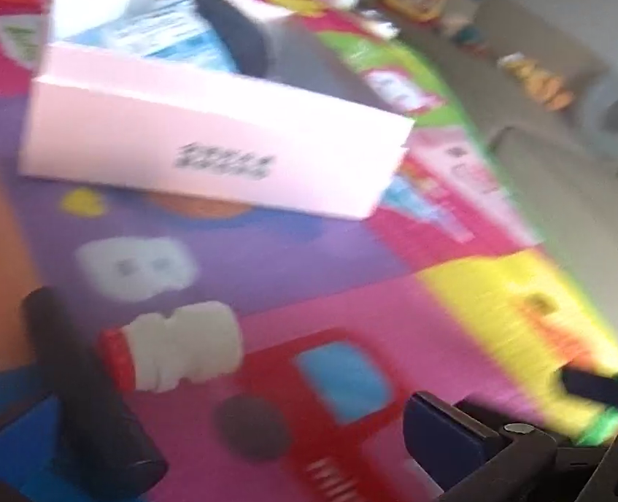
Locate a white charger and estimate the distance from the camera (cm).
Not in the image
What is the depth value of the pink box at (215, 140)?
Around 25.4 centimetres
